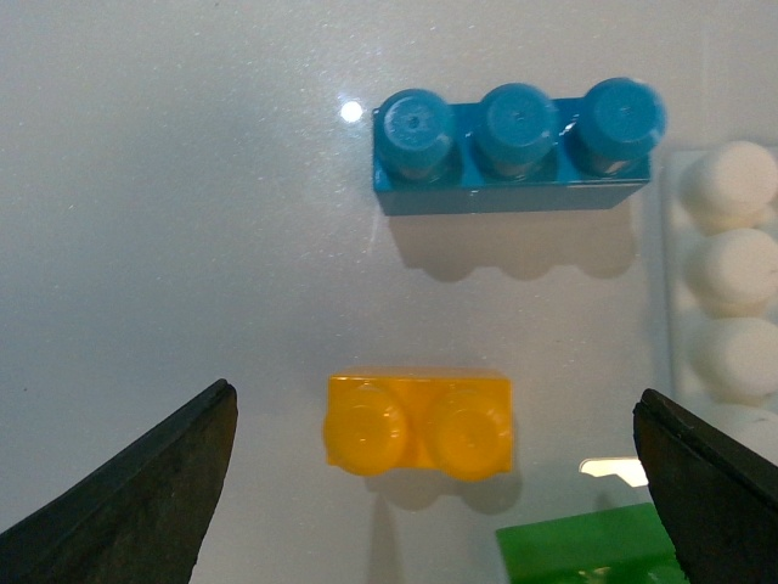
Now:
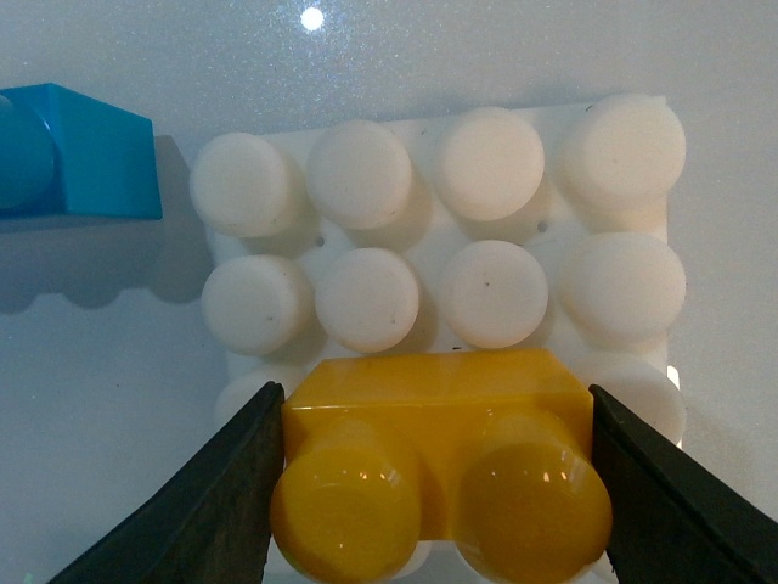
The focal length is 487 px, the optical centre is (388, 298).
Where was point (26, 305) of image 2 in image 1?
[473, 274]
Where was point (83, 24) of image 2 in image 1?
[547, 72]
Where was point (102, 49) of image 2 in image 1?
[561, 88]
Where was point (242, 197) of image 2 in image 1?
[752, 183]
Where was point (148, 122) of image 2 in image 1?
hidden
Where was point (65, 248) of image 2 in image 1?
[514, 230]
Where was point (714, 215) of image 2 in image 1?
out of view
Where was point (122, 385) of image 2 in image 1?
[557, 341]
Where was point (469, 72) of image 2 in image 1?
out of view
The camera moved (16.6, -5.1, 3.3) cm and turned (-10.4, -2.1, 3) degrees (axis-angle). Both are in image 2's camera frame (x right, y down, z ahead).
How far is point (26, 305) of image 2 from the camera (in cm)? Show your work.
Same point in image 1: (473, 274)
Lens distortion: small
With the camera's turn undone = (473, 274) rotated by (10.4, 2.1, -3) degrees = (490, 178)
Shift in x = 490 - 26 = 464 px
Pixels from centre = 490 - 388 = 102 px
Depth = (focal length × move right - pixels from centre × move ahead) / shift = (487 × 16.6 - 102 × 3.3) / 464 = (8084.2 - 336.6) / 464 = 7747.6 / 464 = 16.7 cm
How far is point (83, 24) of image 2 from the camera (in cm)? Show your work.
Same point in image 1: (547, 72)
Lens distortion: small
With the camera's turn undone = (547, 72) rotated by (10.4, 2.1, -3) degrees = (570, -61)
Shift in x = 570 - 83 = 487 px
Pixels from centre = 570 - 388 = 182 px
Depth = (focal length × move right - pixels from centre × move ahead) / shift = (487 × 16.6 - 182 × 3.3) / 487 = (8084.2 - 600.6) / 487 = 7483.6 / 487 = 15.4 cm
